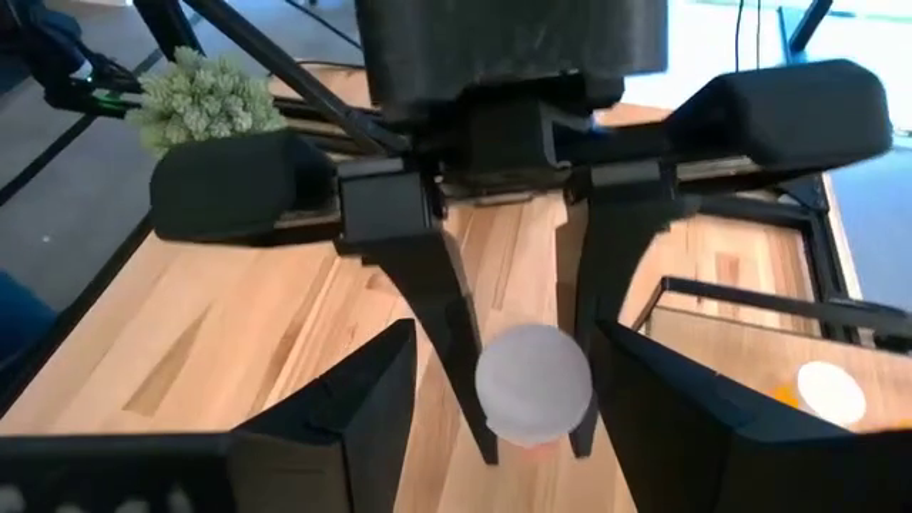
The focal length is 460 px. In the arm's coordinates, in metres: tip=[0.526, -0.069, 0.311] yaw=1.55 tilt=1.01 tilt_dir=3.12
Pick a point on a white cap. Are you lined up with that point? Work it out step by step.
White cap: at (533, 379)
Going straight down, the gripper lands at: (509, 335)
Offset right in the picture ≈ 0.005 m
Offset up in the picture ≈ -0.010 m
Picture right, in the arm's axes = (cos(yaw), sin(yaw)) = (cos(1.55), sin(1.55)) = (0.021, 1.000)
Picture up, in the arm's axes = (-sin(yaw), cos(yaw)) = (-1.000, 0.021)
Move = offset right * picture right + offset up * picture up = 0.005 * (0.021, 1.000) + (-0.010) * (-1.000, 0.021) = (0.010, 0.005) m
Target = tip + move = (0.526, -0.069) + (0.010, 0.005) = (0.536, -0.064) m
Length of the move = sqrt(0.010^2 + 0.005^2) = 0.011 m
Lined up (within 0.02 m)? 0.011 < 0.02, so yes
